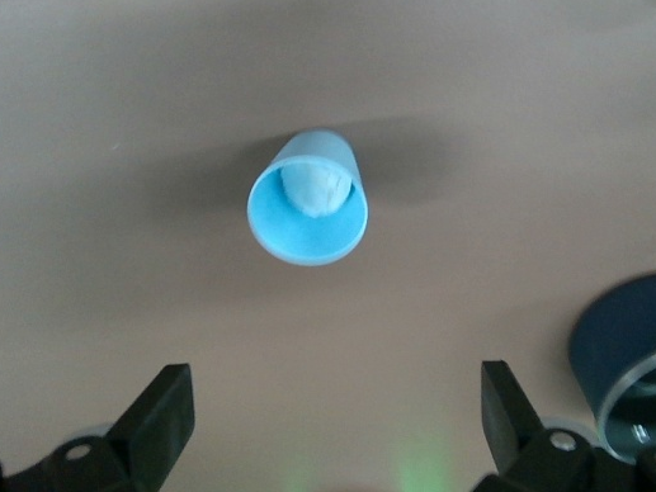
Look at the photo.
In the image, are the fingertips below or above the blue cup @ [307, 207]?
Below
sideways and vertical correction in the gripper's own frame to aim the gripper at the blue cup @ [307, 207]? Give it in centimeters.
Left: 4 centimeters / up: 2 centimeters
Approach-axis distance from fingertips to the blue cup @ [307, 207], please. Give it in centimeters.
22 centimeters
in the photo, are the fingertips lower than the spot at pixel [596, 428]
No
